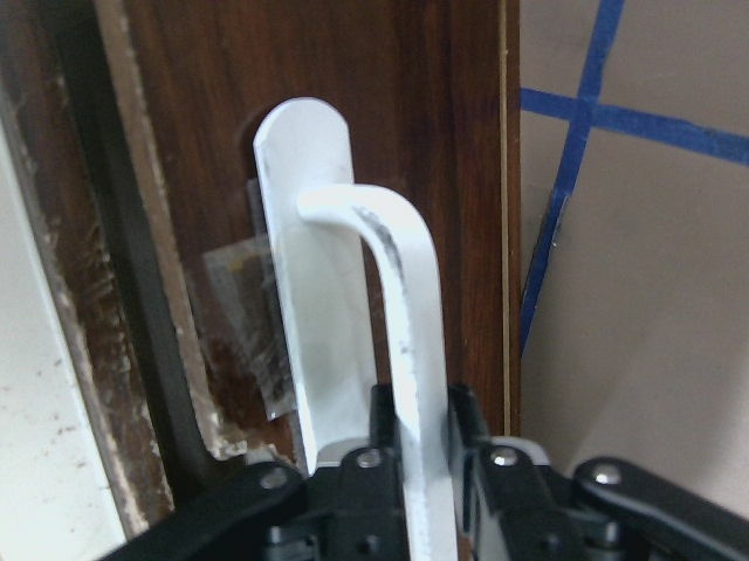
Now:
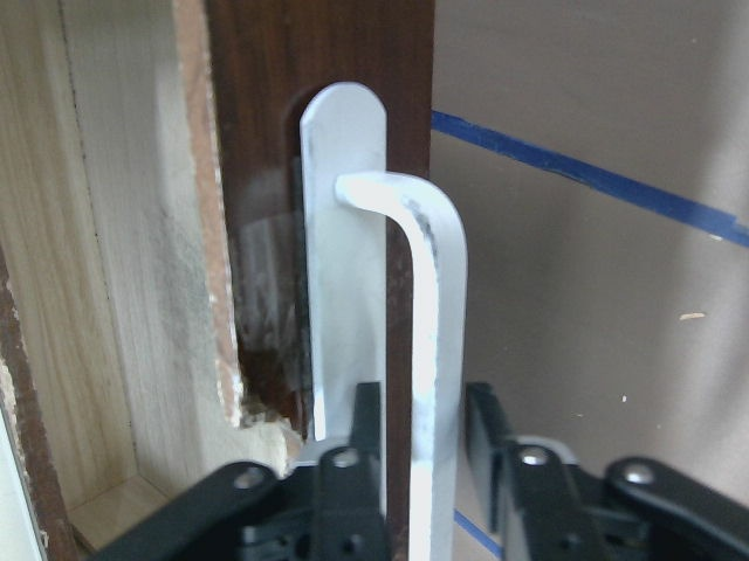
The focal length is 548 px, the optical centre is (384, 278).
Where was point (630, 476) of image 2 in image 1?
on the gripper
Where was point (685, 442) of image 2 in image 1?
out of view
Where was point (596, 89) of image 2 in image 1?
out of view
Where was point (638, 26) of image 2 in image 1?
out of view
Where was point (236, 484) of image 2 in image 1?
on the gripper
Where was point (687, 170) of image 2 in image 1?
out of view
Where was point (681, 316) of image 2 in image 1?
out of view
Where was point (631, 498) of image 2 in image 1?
on the gripper
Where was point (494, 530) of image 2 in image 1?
on the gripper
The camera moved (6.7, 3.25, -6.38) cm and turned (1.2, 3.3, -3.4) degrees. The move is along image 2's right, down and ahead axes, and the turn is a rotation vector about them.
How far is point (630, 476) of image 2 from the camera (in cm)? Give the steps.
Match in image 1: it moves with the camera, so can't triangulate
Depth by eye ≈ 10.3 cm
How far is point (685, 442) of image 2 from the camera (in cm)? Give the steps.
Match in image 1: out of view, so can't triangulate
Depth by eye ≈ 24.8 cm
